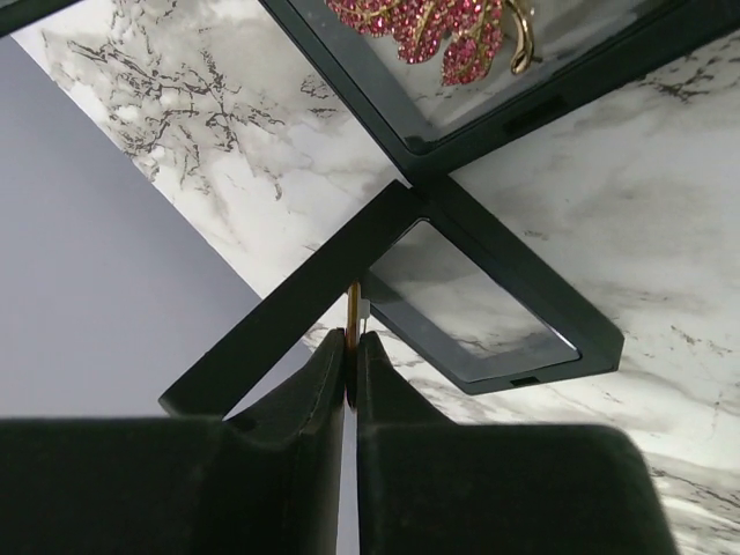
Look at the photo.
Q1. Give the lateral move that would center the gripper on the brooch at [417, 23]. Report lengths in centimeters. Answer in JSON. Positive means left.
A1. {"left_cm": -1.4}

